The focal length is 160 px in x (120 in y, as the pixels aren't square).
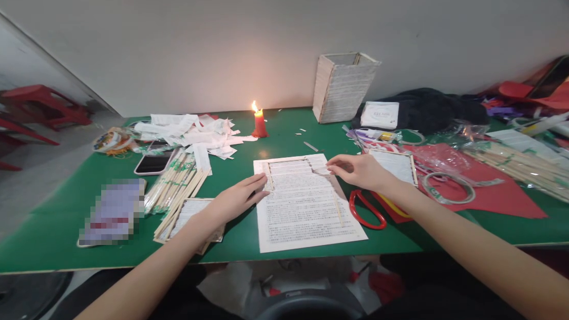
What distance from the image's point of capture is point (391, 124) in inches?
19.12

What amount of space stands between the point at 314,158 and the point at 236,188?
0.734 ft

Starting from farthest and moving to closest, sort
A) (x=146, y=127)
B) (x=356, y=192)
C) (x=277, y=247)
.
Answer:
(x=146, y=127), (x=356, y=192), (x=277, y=247)

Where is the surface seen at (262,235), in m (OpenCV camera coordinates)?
(-0.041, 0.181, 0.284)

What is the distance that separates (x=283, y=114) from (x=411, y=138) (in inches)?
16.60

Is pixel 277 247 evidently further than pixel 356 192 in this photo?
No

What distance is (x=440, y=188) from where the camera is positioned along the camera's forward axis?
372 mm

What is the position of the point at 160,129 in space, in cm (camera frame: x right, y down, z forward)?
(-34.3, -11.0, 43.9)

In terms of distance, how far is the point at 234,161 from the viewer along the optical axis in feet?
1.397

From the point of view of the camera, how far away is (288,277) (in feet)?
2.542

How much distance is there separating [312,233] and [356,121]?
0.459 m

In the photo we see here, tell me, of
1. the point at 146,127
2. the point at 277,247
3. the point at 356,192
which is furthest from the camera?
the point at 146,127

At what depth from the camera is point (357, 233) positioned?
0.288 metres

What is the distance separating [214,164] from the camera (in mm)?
415

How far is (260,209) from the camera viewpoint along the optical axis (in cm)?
32.2

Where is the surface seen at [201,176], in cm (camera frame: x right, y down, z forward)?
(-20.2, 5.4, 38.6)

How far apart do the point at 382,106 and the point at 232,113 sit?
0.496 m

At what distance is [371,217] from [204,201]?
1.104 ft

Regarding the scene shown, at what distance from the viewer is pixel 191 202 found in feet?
1.076

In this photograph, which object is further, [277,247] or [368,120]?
[368,120]

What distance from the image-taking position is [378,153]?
0.428 metres

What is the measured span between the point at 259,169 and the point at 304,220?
18.3 cm
